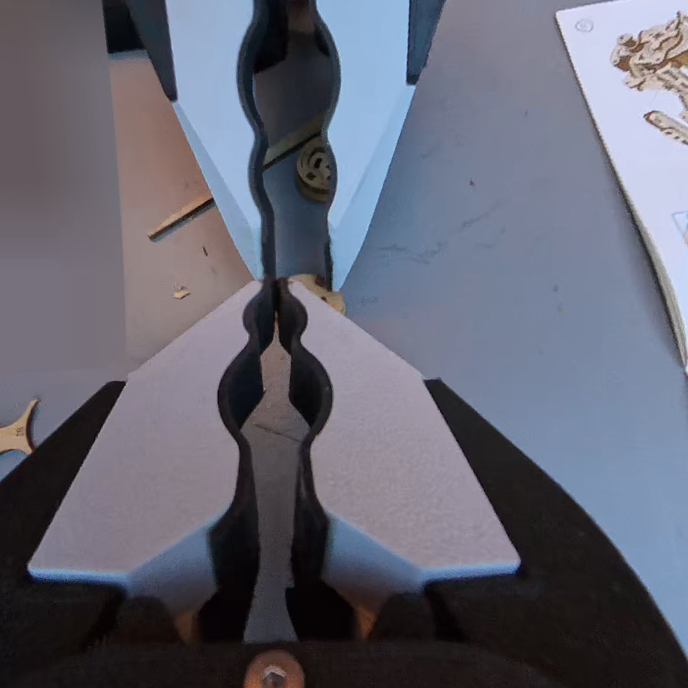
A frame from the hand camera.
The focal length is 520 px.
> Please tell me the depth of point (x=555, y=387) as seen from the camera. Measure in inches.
About 7 inches.
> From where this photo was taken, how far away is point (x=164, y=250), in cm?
It's 19 centimeters away.
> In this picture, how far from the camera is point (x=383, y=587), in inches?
Depth: 3 inches.
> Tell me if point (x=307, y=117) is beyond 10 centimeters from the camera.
Yes
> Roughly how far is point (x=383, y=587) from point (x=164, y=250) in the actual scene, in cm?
Around 16 centimeters.
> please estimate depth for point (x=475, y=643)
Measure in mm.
Its depth is about 60 millimeters.
